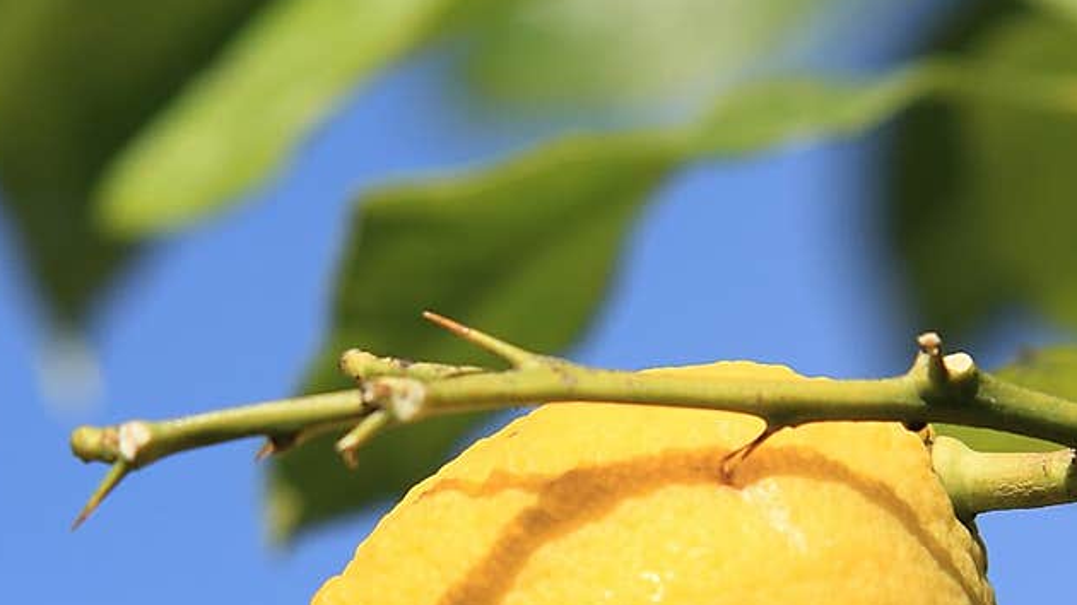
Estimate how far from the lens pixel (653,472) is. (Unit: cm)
It's 38.7 centimeters away.
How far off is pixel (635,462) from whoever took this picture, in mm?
388 millimeters or so.
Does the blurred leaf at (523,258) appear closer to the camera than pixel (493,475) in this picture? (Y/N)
N
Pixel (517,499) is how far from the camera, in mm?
It's 387 millimeters away.
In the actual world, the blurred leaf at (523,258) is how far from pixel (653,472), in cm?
12.7 centimeters or so.
